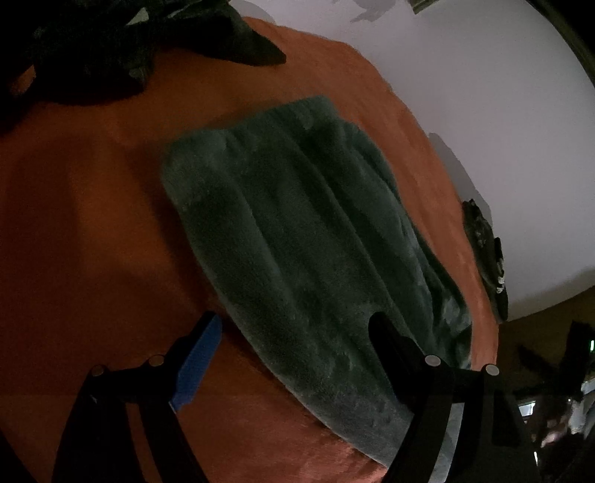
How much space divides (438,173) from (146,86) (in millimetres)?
718

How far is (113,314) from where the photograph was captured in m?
0.095

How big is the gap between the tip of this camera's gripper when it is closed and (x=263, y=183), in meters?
0.092

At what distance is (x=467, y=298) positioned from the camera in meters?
0.447

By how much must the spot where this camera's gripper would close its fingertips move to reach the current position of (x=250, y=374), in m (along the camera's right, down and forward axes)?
(-0.028, 0.043, 0.001)

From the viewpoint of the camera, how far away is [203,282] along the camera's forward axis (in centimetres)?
13.4

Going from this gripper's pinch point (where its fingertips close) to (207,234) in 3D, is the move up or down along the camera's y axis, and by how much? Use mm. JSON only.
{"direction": "up", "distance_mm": 46}

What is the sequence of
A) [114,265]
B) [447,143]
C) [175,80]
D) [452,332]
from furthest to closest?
1. [447,143]
2. [452,332]
3. [175,80]
4. [114,265]

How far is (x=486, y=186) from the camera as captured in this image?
2.597ft

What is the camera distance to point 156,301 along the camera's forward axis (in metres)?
0.113

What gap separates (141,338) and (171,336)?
0.018 meters

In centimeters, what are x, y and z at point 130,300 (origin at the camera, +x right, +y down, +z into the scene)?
(-9.3, 2.6, 10.3)

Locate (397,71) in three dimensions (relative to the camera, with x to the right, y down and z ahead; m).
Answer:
(0.421, -0.748, 0.647)

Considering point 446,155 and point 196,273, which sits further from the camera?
point 446,155

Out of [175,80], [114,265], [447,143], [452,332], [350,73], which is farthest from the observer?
[447,143]

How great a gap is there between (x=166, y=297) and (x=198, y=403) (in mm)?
67

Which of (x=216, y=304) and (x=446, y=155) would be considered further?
(x=446, y=155)

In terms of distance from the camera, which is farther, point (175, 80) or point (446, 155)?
point (446, 155)

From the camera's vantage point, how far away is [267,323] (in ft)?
0.417

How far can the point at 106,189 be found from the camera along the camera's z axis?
0.355 feet

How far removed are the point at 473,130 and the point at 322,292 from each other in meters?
1.054

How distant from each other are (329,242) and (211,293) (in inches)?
3.58

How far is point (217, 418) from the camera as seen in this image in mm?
109

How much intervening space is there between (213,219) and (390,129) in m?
0.467

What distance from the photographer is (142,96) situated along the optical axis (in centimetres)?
13.6

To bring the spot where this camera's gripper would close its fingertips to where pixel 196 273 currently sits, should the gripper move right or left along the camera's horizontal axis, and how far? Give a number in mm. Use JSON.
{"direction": "left", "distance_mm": 61}

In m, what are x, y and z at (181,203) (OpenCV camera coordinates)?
(-0.069, -0.030, 0.125)
